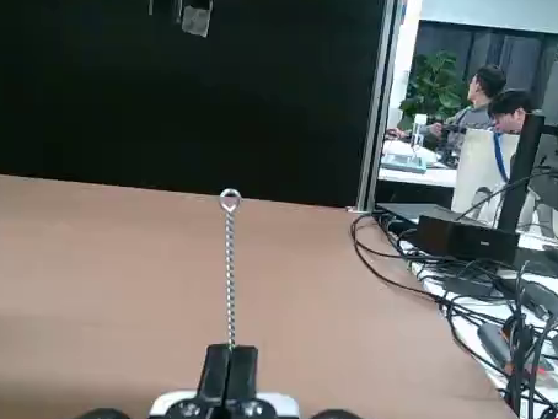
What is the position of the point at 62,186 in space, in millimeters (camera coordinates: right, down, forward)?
(-589, -64, 1266)

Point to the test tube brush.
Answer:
(229, 269)

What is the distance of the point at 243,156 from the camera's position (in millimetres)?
1301

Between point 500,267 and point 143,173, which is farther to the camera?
point 143,173

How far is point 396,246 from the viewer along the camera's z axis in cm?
106.5

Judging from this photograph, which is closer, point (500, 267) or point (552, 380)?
point (552, 380)

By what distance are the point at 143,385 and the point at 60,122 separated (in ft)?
3.195

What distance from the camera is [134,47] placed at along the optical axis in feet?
4.000

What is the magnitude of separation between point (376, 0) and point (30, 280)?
3.349 feet

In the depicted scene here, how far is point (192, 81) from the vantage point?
1.246 metres

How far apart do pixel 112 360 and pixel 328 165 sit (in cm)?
88.0

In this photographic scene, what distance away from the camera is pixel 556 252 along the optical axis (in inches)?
43.82

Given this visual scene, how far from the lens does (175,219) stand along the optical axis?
42.90 inches

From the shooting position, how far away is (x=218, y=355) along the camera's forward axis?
14.2 cm

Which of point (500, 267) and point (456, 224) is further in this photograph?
point (500, 267)

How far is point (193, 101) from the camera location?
1259 mm

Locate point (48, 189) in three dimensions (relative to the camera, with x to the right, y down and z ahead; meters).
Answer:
(-0.600, -0.051, 1.212)

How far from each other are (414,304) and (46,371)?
559mm
